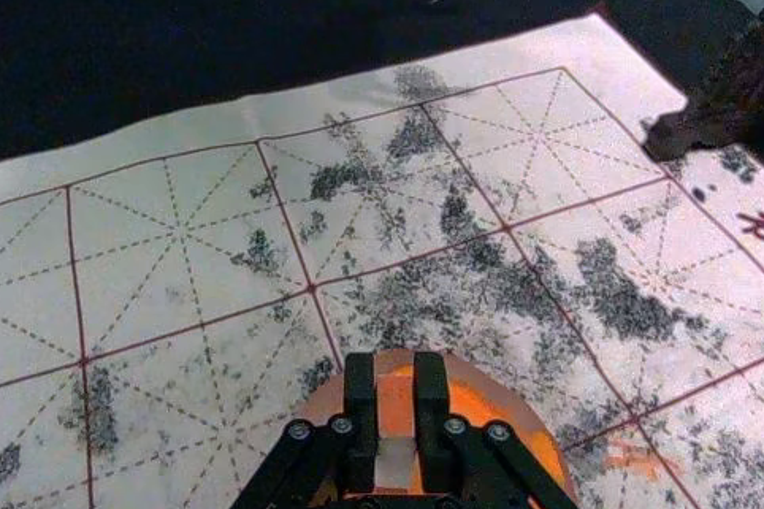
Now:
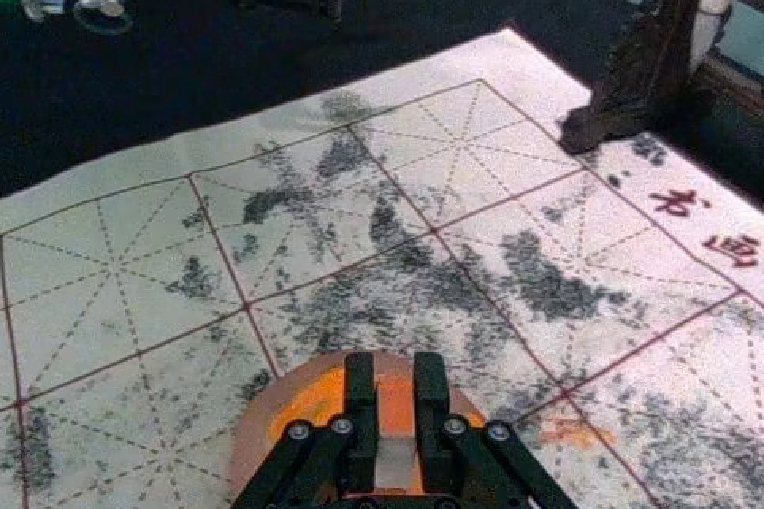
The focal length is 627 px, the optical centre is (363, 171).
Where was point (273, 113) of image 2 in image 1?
[345, 83]
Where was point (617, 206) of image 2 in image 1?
[701, 223]
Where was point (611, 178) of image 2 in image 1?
[696, 191]
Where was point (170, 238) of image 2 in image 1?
[236, 207]
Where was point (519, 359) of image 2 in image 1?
[588, 376]
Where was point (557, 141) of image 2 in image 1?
[640, 145]
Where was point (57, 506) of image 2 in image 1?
[120, 472]
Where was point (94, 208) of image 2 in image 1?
[161, 167]
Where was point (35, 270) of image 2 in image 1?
[102, 226]
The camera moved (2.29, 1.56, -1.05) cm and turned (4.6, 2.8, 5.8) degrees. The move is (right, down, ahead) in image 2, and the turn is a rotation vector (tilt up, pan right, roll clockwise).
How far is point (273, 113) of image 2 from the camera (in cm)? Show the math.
Match in image 1: (345, 83)
Lens distortion: small
Without the rotation = (345, 83) rotated by (-4.6, -2.8, -5.8) degrees = (308, 137)
Parallax in x = 308 - 273 = 35 px
Pixels from centre = 308 - 363 = -55 px
Depth = (focal length · move right - pixels from centre · move ahead) / parallax = (627 · 2.29 - (-55) · (-1.05)) / 35 = (1435.83 - 57.75) / 35 = 1378.08 / 35 = 39.4 cm
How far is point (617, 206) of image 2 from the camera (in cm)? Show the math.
Match in image 1: (701, 223)
Lens distortion: small
Without the rotation = (701, 223) rotated by (-4.6, -2.8, -5.8) degrees = (671, 240)
Parallax in x = 671 - 617 = 54 px
Pixels from centre = 671 - 363 = 308 px
Depth = (focal length · move right - pixels from centre · move ahead) / parallax = (627 · 2.29 - 308 · (-1.05)) / 54 = (1435.83 - (-323.4)) / 54 = 1759.23 / 54 = 32.6 cm
